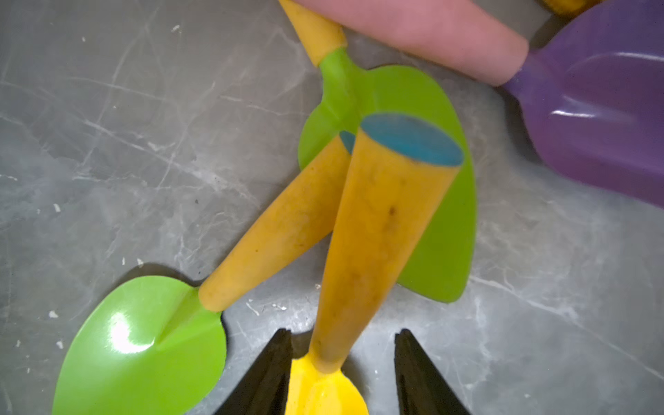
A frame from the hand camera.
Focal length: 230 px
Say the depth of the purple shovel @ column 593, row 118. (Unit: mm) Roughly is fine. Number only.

99

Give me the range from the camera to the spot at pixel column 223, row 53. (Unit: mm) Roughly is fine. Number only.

111

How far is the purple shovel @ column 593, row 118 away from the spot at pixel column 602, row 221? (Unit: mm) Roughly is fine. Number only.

48

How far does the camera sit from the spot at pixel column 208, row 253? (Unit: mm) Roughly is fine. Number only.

125

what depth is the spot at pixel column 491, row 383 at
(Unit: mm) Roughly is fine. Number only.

126

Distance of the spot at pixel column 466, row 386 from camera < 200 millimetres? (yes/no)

Yes

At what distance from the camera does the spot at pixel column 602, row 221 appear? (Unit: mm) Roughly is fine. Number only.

112

